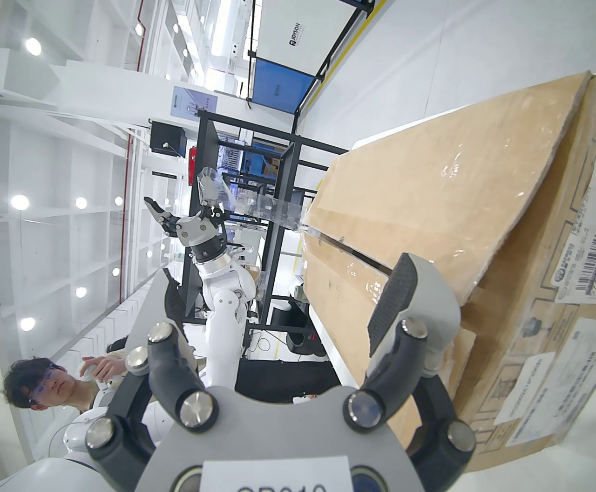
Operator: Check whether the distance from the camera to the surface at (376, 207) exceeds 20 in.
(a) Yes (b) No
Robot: b
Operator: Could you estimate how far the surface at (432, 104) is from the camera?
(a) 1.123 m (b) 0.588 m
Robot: a
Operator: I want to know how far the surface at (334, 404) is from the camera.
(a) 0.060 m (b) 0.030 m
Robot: a
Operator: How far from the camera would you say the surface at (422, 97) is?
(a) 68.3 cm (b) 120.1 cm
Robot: b
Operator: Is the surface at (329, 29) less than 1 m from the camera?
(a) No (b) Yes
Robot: a
